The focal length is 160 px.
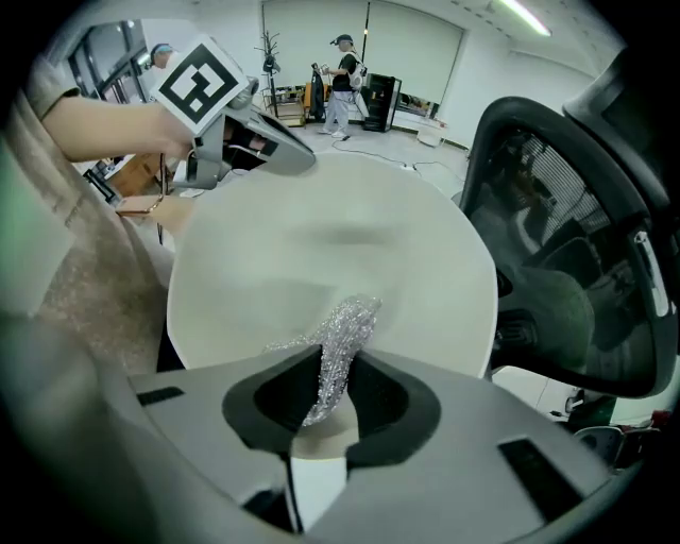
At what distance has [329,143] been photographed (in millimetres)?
2097

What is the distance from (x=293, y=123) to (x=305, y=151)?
357.0 centimetres

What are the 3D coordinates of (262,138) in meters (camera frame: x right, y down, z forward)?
(-0.094, -0.162, 0.157)

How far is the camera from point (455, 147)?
244.5 cm

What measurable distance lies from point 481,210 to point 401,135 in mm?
3412

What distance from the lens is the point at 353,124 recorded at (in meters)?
2.606

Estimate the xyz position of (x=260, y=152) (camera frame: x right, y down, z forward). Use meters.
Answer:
(-0.098, -0.147, 0.167)

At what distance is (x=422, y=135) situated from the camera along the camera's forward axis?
2299 millimetres

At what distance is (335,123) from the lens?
246.9 cm

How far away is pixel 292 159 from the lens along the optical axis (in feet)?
0.610

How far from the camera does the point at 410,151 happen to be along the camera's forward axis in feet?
6.812

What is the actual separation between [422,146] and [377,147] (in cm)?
95.1

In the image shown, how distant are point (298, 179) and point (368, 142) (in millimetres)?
2737

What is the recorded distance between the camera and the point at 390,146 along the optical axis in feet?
6.963

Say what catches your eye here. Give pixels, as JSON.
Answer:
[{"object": "silver scrubber", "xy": [345, 329]}]
